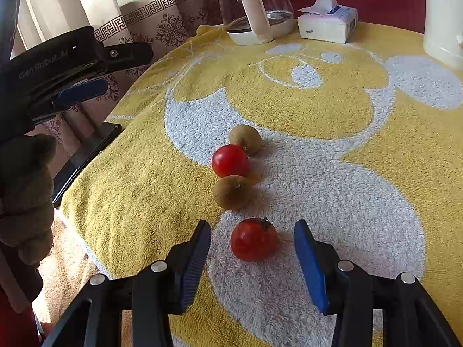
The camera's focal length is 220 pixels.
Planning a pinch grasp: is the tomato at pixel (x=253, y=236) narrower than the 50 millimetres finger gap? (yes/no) Yes.
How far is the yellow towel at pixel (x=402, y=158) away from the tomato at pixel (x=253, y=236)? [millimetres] 139 millimetres.
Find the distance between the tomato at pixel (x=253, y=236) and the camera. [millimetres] 123 millimetres.
